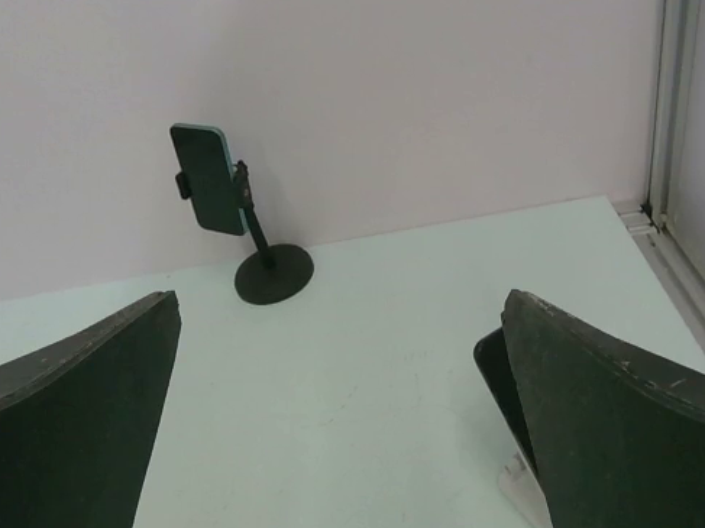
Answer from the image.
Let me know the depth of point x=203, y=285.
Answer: 80.8 centimetres
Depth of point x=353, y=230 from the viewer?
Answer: 80.6 centimetres
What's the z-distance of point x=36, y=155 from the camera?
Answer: 73.8 centimetres
